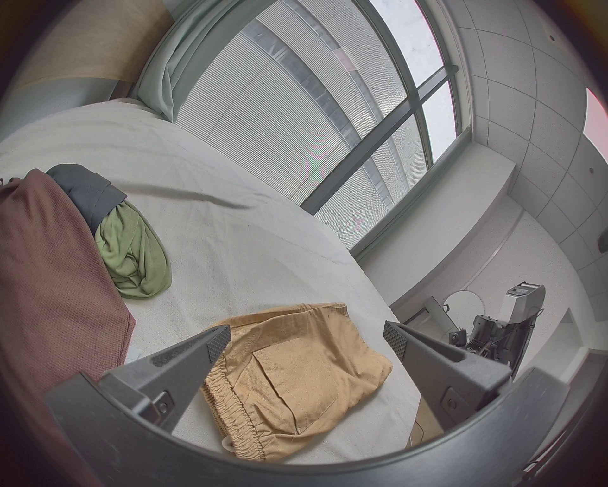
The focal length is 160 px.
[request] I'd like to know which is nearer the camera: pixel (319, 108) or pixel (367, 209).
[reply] pixel (319, 108)
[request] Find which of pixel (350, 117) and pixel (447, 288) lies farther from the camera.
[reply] pixel (447, 288)
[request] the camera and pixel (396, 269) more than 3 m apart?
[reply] no
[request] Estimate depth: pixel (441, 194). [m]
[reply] 1.73
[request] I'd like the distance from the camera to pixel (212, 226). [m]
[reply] 0.36
